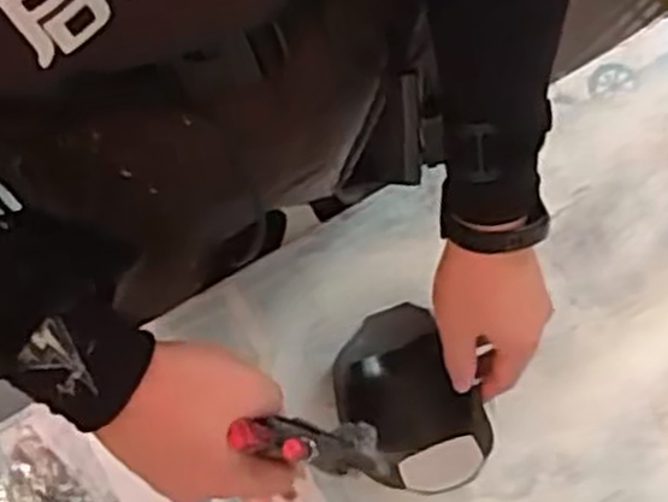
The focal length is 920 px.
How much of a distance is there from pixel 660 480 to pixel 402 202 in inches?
11.55

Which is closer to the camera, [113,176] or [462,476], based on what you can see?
[113,176]

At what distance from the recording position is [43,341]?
1.477ft

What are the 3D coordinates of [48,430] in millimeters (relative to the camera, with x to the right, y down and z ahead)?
(-221, 139, 716)

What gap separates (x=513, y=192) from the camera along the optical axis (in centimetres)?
56.1

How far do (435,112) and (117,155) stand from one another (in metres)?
0.190

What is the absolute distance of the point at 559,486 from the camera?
69.1 centimetres

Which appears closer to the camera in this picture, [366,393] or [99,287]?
[99,287]

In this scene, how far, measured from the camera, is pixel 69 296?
49.1cm

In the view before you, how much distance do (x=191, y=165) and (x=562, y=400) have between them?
0.365 meters

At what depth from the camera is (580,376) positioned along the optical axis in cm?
70.9

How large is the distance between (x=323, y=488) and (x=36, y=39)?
465 millimetres

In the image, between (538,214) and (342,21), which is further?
(538,214)

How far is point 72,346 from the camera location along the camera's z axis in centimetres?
45.1

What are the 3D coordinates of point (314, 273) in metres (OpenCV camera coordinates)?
(-0.016, 0.019, 0.746)

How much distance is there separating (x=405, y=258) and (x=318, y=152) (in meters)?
0.207

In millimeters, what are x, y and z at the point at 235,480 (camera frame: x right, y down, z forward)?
(-54, 126, 503)

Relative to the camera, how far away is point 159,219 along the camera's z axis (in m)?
0.543

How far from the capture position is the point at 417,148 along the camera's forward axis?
56.0 centimetres

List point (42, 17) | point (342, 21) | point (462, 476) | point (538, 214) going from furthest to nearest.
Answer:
1. point (462, 476)
2. point (538, 214)
3. point (342, 21)
4. point (42, 17)

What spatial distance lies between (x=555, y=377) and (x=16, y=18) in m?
0.510

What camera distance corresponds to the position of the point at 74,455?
0.713m

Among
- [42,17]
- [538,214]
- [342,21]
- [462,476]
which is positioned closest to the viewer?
[42,17]
